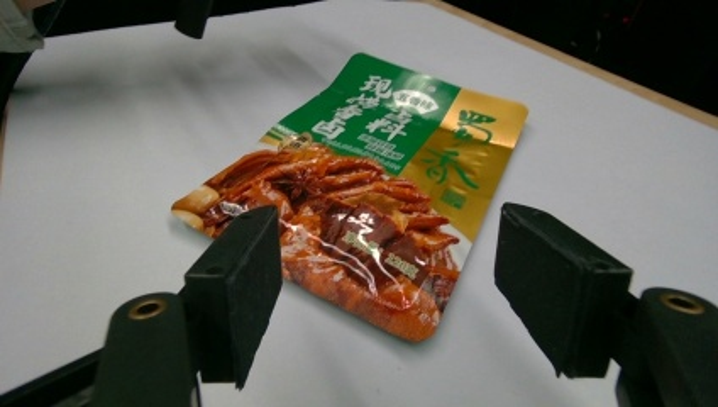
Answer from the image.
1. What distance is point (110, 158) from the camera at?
Along the camera's viewing axis, point (110, 158) is 256 mm out.
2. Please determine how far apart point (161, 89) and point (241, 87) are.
Measured in 3D, the distance from point (161, 89) to point (241, 87) is 70 mm.
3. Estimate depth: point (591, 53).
As far as I can tell, point (591, 53) is 1547 mm from the camera.
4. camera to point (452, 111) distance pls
Point (452, 111) is at a depth of 298 mm.
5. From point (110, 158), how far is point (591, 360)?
The Euclidean distance from point (110, 158) to point (591, 360) measures 293 mm.
